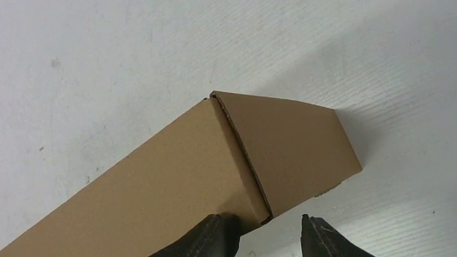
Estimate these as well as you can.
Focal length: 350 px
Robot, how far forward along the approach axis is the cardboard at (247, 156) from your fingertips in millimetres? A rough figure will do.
15 mm from the fingertips.
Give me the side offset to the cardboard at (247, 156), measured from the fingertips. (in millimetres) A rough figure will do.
Roughly 5 mm to the left.
